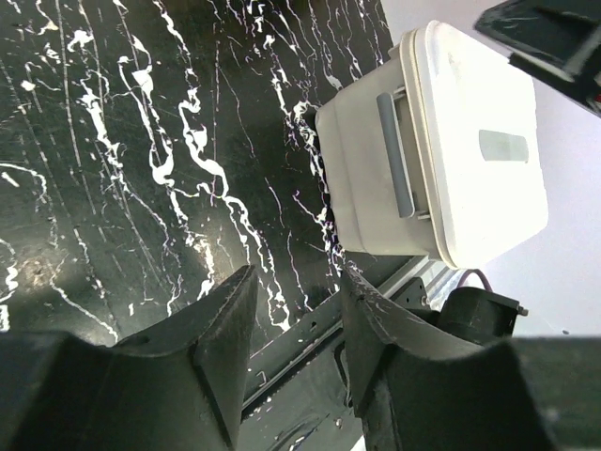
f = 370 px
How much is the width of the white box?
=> 196 mm
